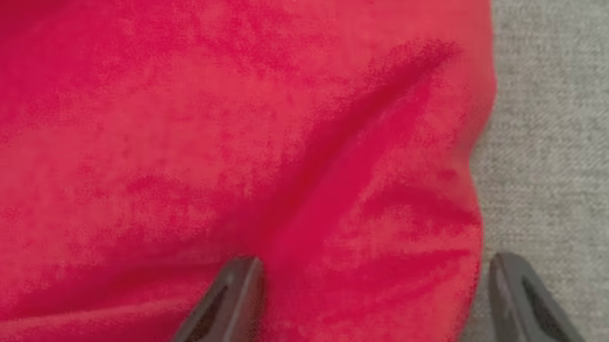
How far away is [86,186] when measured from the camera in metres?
0.114

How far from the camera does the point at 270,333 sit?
0.335 ft

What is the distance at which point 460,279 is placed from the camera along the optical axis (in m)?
0.094

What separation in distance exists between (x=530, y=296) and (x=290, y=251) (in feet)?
0.147

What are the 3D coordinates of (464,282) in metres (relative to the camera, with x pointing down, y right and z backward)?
(0.019, 0.028, -0.094)

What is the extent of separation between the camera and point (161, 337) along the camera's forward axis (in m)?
0.104

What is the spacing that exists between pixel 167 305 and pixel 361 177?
43mm

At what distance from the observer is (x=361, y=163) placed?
0.106m

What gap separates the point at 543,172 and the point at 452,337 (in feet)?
0.145

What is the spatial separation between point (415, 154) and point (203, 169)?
0.128 feet

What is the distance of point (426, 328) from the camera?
0.298 ft

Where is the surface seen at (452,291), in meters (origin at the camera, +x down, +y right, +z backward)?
(0.020, 0.025, -0.093)

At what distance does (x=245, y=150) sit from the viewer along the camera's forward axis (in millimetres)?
109

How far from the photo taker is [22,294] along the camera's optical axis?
0.108 m

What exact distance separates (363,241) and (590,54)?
7.4 centimetres

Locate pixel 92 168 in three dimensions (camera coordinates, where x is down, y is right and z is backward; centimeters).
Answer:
(0.0, -3.9, -11.6)

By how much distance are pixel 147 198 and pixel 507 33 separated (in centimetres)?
9.1

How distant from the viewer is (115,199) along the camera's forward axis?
11.2 cm
